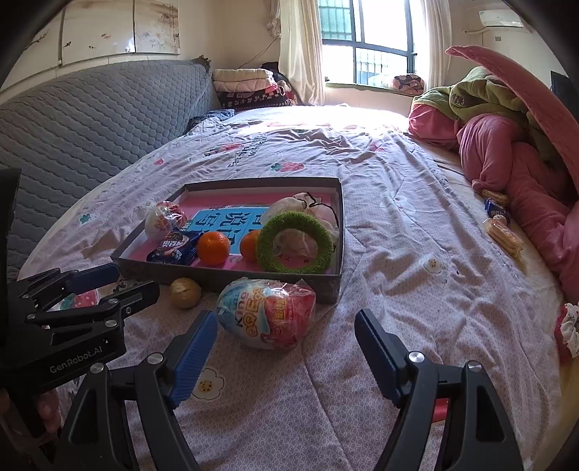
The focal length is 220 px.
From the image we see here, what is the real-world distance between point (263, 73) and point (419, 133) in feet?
4.85

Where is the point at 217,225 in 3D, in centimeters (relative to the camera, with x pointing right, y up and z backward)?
(-10.5, 4.3, -32.2)

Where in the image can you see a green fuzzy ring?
(295, 241)

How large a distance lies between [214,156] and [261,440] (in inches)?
25.43

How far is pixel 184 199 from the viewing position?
40.8 cm

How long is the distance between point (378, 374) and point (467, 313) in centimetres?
18.4

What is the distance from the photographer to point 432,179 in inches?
14.60

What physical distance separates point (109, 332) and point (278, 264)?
0.15 m

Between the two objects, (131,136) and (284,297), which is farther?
(131,136)

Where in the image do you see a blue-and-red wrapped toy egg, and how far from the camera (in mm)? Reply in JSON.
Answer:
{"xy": [268, 313], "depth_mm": 150}

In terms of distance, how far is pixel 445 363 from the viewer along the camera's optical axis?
0.468 feet

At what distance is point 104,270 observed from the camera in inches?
5.99

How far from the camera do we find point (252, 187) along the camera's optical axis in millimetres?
388

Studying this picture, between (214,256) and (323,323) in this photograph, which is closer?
(323,323)

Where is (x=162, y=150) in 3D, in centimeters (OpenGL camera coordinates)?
(-50.3, 41.7, -72.4)

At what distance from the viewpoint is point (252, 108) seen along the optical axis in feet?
5.35

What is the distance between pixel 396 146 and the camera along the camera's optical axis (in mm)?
568

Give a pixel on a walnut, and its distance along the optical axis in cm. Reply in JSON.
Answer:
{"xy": [185, 292], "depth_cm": 20.2}

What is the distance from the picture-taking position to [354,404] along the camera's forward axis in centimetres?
13.1

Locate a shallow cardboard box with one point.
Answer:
(224, 277)

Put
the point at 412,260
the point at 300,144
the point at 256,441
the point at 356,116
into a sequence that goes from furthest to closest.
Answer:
the point at 356,116 → the point at 300,144 → the point at 412,260 → the point at 256,441
